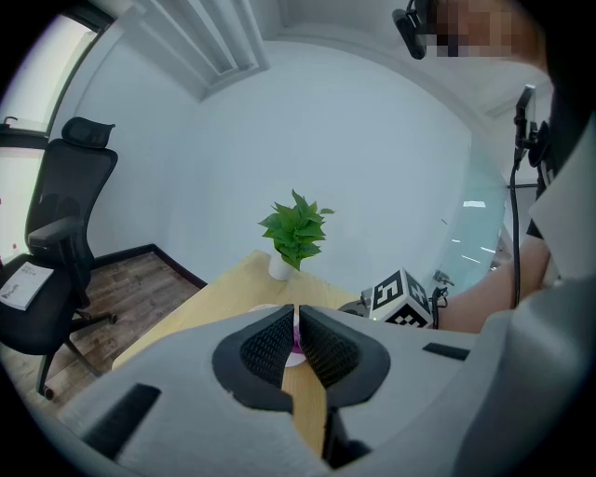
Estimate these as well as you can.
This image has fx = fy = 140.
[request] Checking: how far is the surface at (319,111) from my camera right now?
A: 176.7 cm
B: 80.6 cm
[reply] B: 80.6 cm
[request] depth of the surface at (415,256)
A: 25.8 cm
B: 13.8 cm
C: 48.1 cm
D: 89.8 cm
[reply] D: 89.8 cm
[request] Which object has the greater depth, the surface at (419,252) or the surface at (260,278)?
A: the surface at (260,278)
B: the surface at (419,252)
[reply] B: the surface at (419,252)
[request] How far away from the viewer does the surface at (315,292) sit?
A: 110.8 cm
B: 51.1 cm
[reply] B: 51.1 cm
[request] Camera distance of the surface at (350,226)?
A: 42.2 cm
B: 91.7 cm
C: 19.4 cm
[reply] B: 91.7 cm
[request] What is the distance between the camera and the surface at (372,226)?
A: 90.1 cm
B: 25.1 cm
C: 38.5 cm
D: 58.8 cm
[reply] A: 90.1 cm
